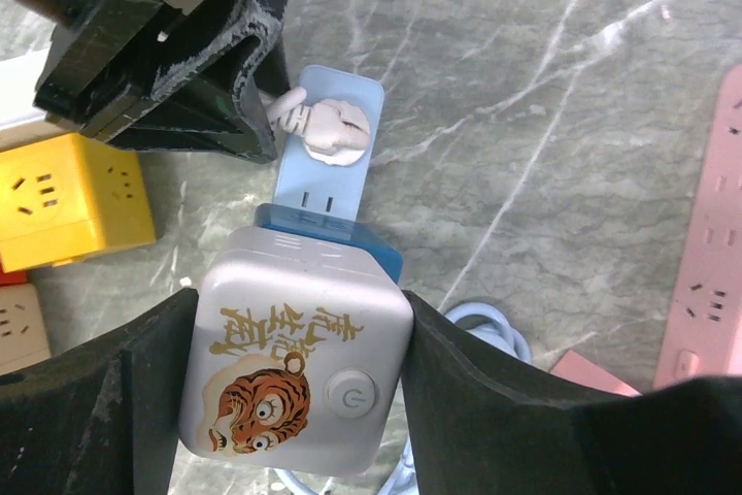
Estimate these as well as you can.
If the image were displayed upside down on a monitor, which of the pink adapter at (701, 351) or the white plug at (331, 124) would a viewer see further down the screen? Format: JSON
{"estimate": "the white plug"}
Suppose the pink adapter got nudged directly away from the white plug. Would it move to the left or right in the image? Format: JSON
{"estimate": "right"}
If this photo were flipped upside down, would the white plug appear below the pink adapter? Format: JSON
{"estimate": "yes"}
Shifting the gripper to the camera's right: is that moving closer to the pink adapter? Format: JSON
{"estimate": "yes"}
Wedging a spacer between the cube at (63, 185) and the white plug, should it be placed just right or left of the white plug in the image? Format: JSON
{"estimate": "left"}
